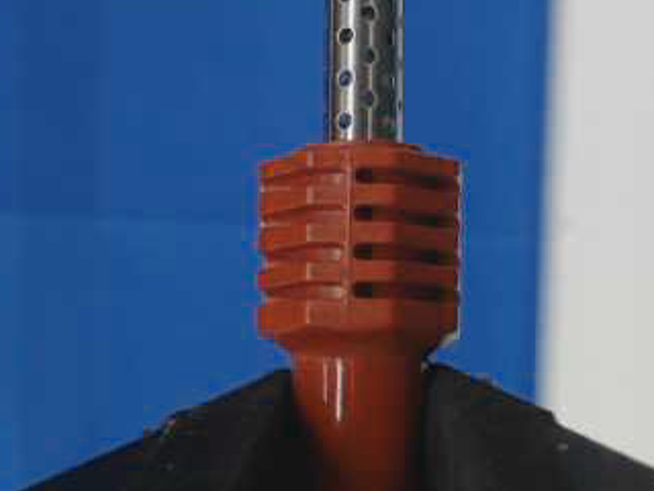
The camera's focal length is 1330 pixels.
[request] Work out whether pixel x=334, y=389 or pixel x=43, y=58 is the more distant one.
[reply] pixel x=43, y=58
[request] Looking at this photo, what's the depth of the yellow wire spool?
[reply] I don't see a yellow wire spool.
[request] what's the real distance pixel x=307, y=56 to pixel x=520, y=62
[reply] ~5.2 centimetres
